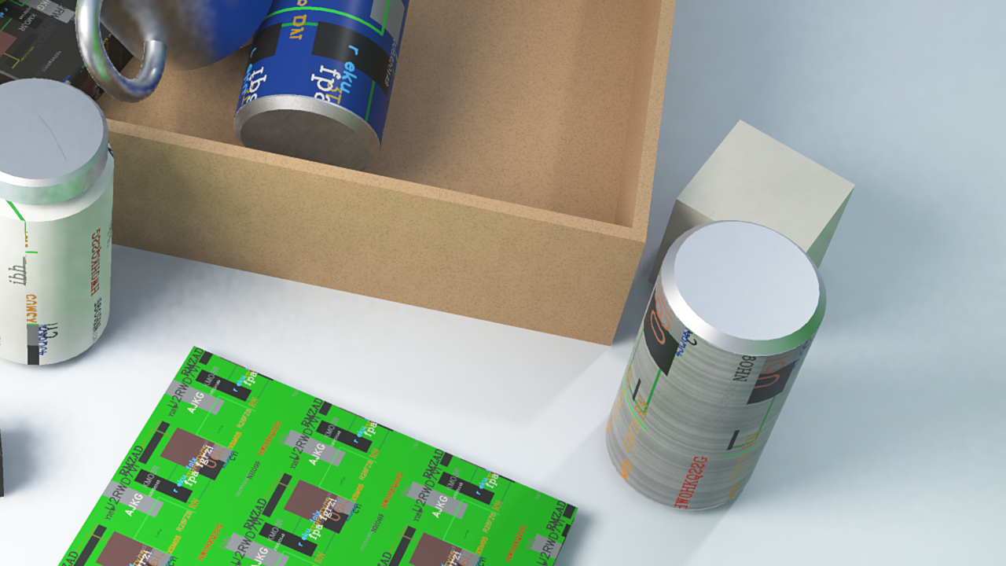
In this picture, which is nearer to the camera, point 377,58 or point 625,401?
point 625,401

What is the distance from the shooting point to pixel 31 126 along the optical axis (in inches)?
33.57

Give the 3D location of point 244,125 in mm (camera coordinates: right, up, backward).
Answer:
(-114, 69, -976)

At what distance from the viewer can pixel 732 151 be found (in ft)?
3.240

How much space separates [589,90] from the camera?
1075mm

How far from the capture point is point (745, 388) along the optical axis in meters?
0.864

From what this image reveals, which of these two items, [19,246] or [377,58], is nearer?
[19,246]

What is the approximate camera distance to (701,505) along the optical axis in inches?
36.72

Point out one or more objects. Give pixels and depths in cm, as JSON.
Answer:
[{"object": "can", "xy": [714, 362], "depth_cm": 85.4}]

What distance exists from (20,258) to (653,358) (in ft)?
0.828

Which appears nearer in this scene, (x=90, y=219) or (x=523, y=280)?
(x=90, y=219)

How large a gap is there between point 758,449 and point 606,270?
0.101 metres

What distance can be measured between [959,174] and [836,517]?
21.9 centimetres

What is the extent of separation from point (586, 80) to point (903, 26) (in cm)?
18.0

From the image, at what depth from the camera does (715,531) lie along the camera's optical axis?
936 millimetres

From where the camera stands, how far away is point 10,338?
2.993ft

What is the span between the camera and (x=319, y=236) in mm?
954

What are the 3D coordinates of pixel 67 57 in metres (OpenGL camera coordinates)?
(-0.194, 0.100, -0.989)
